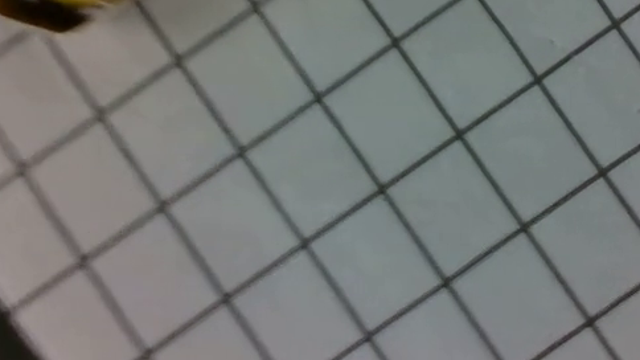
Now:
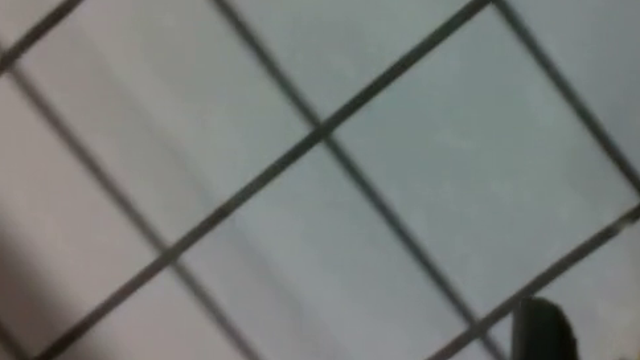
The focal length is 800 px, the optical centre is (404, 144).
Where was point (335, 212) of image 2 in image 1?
out of view
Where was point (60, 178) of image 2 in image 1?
out of view
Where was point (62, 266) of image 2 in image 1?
out of view
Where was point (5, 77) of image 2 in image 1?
out of view
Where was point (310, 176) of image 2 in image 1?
out of view
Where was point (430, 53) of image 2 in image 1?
out of view
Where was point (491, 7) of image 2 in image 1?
out of view
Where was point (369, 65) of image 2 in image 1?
out of view
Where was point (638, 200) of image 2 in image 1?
out of view
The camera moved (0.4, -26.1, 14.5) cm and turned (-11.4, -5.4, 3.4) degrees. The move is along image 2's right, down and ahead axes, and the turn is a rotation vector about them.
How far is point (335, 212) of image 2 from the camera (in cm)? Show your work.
Same point in image 1: out of view, so can't triangulate
Depth ≈ 19.2 cm
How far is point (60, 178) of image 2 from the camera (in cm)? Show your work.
Same point in image 1: out of view, so can't triangulate
Depth ≈ 19.9 cm
